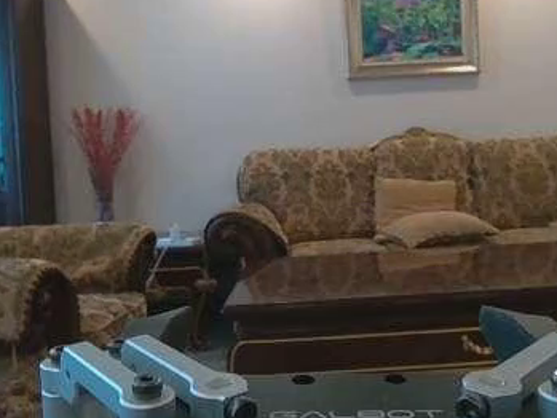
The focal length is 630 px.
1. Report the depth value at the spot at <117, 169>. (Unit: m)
It's roughly 3.88 m from the lens.
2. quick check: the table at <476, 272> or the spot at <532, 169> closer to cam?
That would be the table at <476, 272>.
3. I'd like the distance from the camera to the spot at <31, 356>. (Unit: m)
Estimated at 1.50 m.
